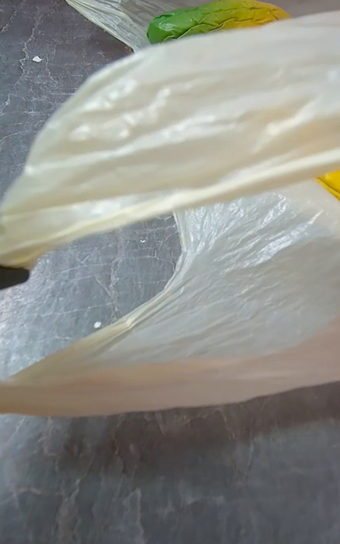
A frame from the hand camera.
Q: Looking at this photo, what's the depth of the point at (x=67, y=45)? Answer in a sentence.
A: That's 313 mm.
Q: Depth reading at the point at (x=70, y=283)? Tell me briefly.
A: 182 mm from the camera.
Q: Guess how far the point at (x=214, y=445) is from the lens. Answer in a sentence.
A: The depth is 143 mm.
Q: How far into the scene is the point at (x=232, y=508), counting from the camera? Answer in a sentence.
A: It's 132 mm away.
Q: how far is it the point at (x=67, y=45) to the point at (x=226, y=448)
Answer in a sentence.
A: It comes to 344 mm.
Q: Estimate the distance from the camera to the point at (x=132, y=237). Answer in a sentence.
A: Its depth is about 198 mm.
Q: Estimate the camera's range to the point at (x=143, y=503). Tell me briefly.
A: Somewhere near 133 mm.
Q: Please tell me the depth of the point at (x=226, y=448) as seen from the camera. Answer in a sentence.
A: The camera is 143 mm from the point at (x=226, y=448).
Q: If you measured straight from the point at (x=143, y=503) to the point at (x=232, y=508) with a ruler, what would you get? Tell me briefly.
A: Straight line: 31 mm.
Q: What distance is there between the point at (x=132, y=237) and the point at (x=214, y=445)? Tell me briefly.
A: Best guess: 112 mm.
